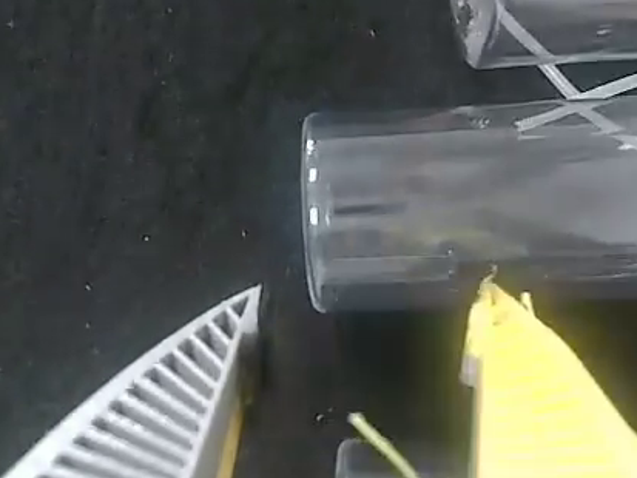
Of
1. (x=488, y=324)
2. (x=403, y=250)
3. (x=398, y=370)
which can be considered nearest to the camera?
(x=488, y=324)

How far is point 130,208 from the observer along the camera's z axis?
18.2cm

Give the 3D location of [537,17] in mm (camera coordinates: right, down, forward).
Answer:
(47, -47, 147)

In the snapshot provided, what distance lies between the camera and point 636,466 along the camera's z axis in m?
0.088

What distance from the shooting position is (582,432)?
0.094 metres

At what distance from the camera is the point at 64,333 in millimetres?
176

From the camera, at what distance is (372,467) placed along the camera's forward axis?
0.133 m

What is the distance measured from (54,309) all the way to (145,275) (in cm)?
2.4

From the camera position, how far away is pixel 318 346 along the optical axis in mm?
169

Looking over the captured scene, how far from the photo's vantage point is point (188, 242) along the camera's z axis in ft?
0.585

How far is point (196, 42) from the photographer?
192 millimetres

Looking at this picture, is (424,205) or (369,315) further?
(369,315)

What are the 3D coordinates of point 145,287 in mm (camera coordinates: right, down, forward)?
(-43, 12, 177)

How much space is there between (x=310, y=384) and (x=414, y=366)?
2.5 centimetres

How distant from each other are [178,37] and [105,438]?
0.127 metres

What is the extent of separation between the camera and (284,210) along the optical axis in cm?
17.8

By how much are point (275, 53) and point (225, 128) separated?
2.5cm

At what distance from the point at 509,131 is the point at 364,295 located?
0.149ft

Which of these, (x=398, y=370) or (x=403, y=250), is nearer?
(x=403, y=250)

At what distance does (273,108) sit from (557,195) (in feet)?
0.261

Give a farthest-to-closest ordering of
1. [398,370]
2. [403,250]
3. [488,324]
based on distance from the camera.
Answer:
1. [398,370]
2. [403,250]
3. [488,324]

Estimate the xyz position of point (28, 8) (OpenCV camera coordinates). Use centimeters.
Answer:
(-8.3, -6.6, 20.0)
